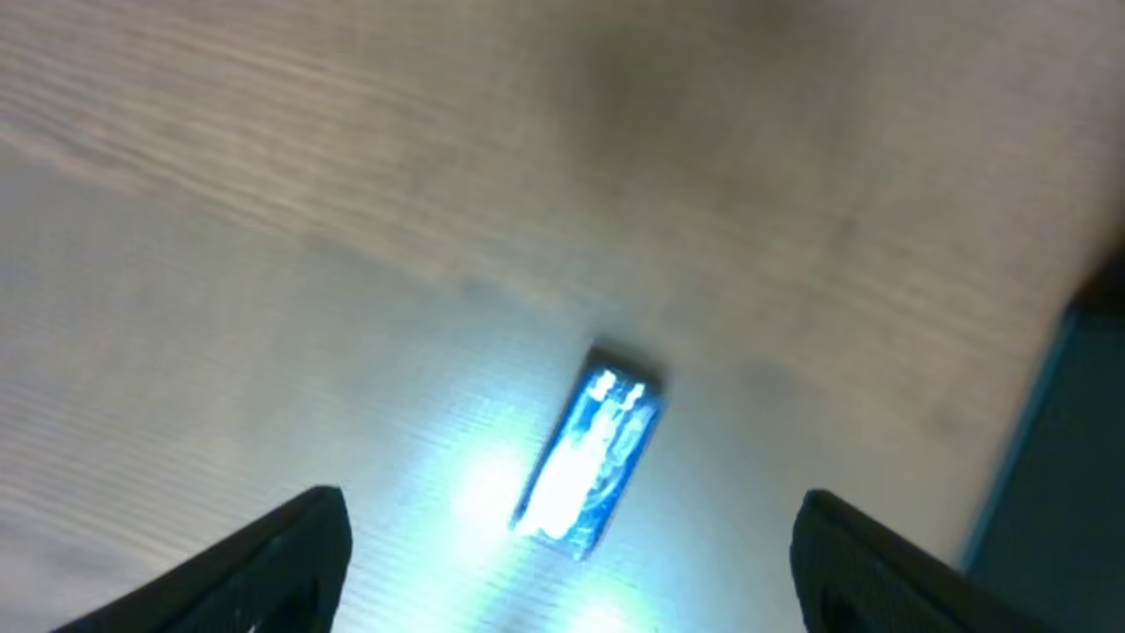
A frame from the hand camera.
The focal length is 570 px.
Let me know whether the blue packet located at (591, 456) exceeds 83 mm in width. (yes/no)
no
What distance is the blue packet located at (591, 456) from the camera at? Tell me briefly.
The blue packet located at (591, 456) sits about 245 mm away.
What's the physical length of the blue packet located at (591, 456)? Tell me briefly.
Approximately 86 mm.
